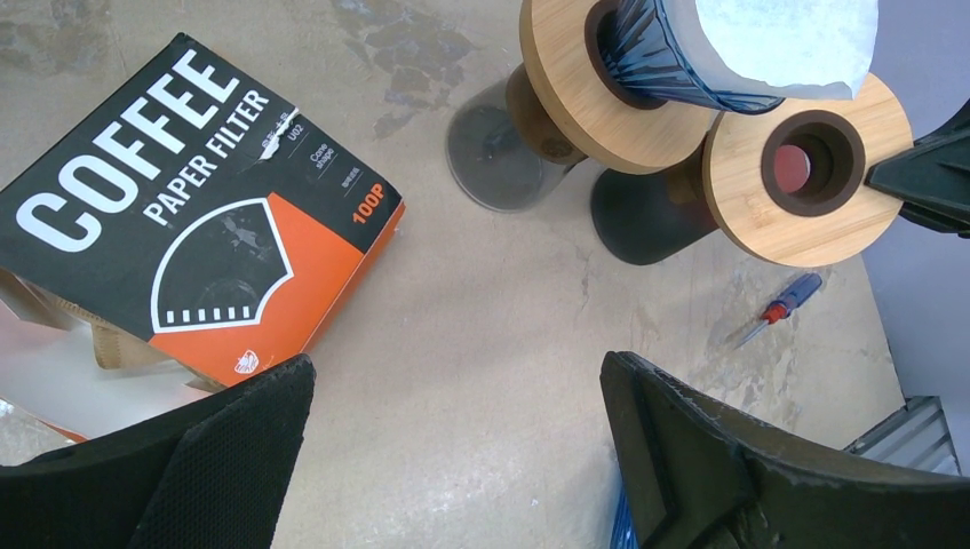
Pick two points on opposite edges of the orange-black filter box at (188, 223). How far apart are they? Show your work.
Actual span ≈ 12.7 cm
Opposite edges: (114, 325), (281, 98)
Span in the image = √((281 − 114)² + (325 − 98)²) = 282 px
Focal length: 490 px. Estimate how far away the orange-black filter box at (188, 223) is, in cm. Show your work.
Distance = focal length × actual span / span in the image = 490 × 12.7 / 282 = 22.1 cm
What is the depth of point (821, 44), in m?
0.180
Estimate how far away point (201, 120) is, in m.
0.230
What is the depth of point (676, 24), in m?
0.167
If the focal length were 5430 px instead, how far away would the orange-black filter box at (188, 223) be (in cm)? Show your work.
Distance = focal length × actual span / span in the image = 5430 × 12.7 / 282 = 244.5 cm
